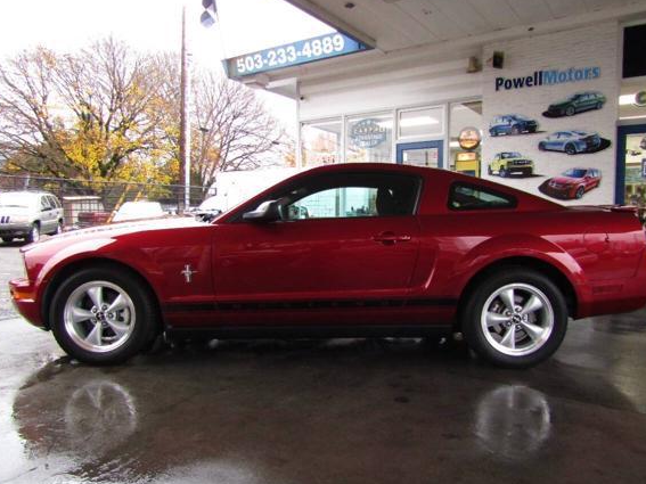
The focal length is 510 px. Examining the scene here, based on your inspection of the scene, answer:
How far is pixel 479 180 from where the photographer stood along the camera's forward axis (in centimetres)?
408

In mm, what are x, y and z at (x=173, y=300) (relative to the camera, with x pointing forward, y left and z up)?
(3912, 1138, -443)

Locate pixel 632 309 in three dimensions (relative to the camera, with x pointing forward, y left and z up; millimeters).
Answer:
(3995, -2441, -529)

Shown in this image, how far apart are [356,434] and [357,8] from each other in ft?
22.1

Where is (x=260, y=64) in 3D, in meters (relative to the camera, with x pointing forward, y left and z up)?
(11.15, 1.36, 3.88)

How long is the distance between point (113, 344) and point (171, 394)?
846 millimetres

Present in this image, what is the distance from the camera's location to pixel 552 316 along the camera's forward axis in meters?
3.85

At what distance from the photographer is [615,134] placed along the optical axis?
7.87 meters

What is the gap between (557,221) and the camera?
3.89 meters

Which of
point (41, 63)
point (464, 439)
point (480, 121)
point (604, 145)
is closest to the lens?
point (464, 439)

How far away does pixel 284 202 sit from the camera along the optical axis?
399 cm

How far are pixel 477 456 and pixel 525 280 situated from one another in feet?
5.40

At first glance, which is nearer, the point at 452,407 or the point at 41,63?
the point at 452,407

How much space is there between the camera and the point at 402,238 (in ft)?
12.5

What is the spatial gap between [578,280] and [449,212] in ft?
3.57

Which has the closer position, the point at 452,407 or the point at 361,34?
the point at 452,407

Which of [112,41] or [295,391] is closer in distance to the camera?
[295,391]

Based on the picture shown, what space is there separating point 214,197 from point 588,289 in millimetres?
12517

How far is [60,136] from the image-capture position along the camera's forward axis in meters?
26.6

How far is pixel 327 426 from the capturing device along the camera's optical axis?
2976 millimetres

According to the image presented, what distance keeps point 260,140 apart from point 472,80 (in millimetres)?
25276

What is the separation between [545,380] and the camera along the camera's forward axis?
3.67 metres

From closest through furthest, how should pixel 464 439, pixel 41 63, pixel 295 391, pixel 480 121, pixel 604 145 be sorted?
pixel 464 439, pixel 295 391, pixel 604 145, pixel 480 121, pixel 41 63
